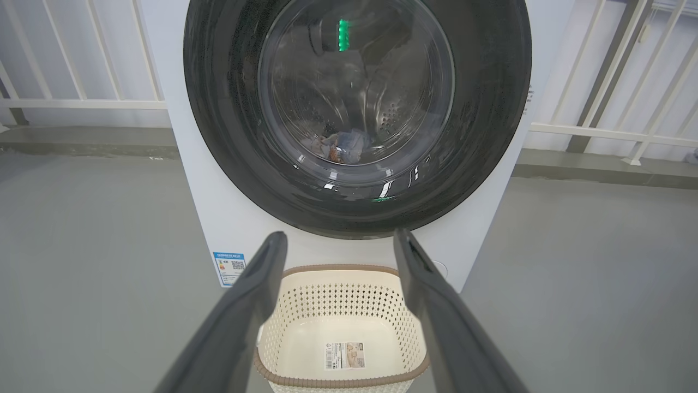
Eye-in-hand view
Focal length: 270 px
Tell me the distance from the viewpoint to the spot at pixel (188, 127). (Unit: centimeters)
Depth: 42.6 centimeters.

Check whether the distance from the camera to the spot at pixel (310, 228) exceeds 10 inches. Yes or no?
Yes

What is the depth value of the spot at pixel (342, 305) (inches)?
Roughly 23.1 inches.

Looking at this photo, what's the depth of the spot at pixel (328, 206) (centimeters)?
47.2 centimeters.

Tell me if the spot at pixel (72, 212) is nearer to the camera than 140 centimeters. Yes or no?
Yes

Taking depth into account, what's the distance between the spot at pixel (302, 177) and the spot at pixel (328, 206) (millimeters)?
Straight line: 69 millimeters.

